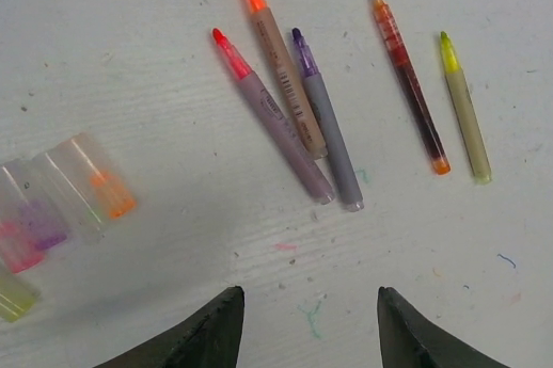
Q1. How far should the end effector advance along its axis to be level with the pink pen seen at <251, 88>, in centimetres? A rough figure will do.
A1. 11 centimeters.

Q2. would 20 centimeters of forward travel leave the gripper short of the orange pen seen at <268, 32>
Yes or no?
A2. No.

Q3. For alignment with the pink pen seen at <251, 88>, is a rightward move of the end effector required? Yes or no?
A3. No.

